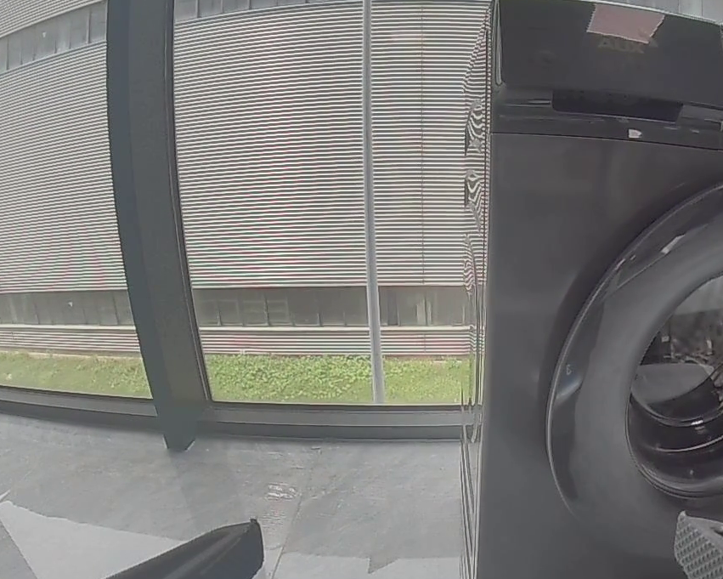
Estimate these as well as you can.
Q1. The lamp post seen at (371, 129) and the surface at (702, 124): which of them is farther from the lens?
A1. the lamp post seen at (371, 129)

Q2. I need to know: is the surface at (521, 268) over 20 centimeters from the camera?
A2. yep

Q3. Estimate depth: the surface at (390, 376). (Unit: cm) Round it.
A3. 113 centimeters

Q4. what depth is the surface at (514, 364) at
(Unit: cm) Round it.
A4. 39 centimeters

